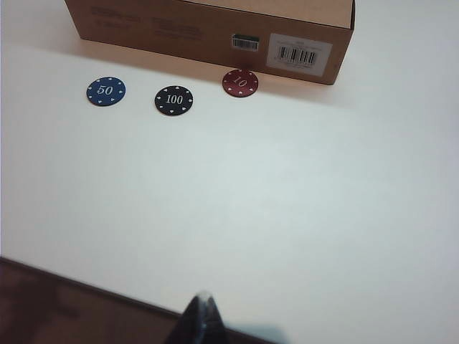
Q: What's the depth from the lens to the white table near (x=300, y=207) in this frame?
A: About 27.6 cm.
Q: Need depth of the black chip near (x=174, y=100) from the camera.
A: Close to 33.1 cm.
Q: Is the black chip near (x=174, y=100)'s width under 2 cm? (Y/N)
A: N.
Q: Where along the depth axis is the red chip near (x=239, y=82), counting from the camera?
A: About 34.5 cm.
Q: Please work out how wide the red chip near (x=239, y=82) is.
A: Something like 3.7 cm.
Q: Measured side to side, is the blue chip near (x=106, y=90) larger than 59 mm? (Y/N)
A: N.
